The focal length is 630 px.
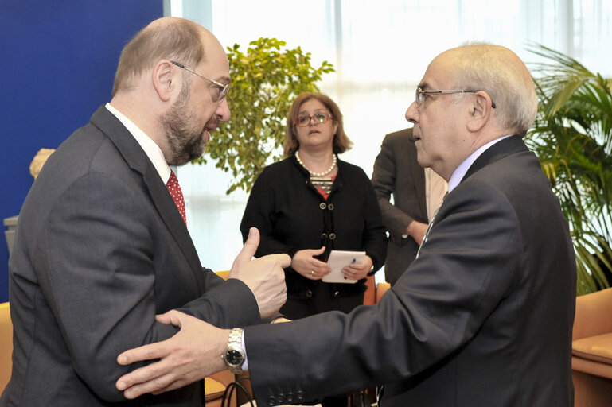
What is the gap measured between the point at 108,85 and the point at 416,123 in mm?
4465

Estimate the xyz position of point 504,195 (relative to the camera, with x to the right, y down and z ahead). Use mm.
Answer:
(450, -17, 1434)

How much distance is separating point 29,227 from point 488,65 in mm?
1215

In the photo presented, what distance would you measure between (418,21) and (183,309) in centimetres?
623

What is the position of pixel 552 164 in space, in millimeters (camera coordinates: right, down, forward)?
(1775, -278, 4543)

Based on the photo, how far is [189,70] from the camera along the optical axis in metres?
1.65

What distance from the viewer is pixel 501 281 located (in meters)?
1.42

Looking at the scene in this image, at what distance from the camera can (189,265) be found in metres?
1.55

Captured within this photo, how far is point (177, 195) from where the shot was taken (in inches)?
70.6

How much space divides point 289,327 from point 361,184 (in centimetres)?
231

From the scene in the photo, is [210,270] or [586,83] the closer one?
[210,270]

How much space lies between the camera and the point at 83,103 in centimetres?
559

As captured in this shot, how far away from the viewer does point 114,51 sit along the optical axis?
573 cm

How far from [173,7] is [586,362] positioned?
552 centimetres

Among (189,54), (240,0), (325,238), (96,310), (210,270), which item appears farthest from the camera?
(240,0)

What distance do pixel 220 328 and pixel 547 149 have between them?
4004mm

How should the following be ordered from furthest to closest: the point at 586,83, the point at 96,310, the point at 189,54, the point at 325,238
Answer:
the point at 586,83, the point at 325,238, the point at 189,54, the point at 96,310

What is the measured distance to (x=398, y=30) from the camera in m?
7.06

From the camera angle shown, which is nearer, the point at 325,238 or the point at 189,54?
the point at 189,54

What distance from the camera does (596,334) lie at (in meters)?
3.70

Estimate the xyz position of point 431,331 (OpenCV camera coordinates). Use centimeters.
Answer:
(28, 28, 140)

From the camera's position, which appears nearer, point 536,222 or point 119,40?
point 536,222

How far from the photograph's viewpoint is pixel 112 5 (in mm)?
5719
